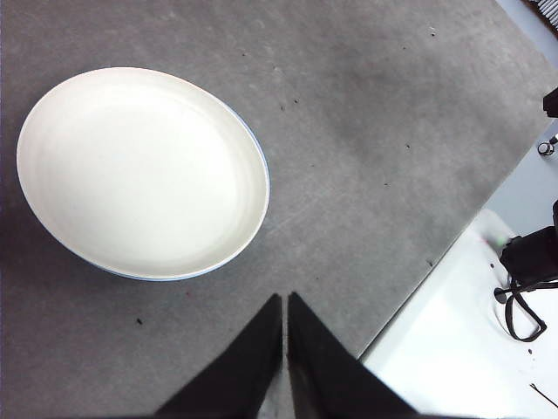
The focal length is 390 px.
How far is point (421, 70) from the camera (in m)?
0.617
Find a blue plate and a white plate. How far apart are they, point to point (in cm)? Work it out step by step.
Blue plate: at (258, 153), depth ≈ 39.5 cm
White plate: at (140, 170), depth ≈ 35.8 cm
Difference across the image ≈ 10.6 cm
Depth difference = 39.5 - 35.8 = 3.7 cm
Total distance = sqrt(difference across the image^2 + depth difference^2) = sqrt(10.6^2 + 3.7^2) = 11.2 cm
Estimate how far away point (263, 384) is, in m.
0.085
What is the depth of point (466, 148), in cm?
58.4
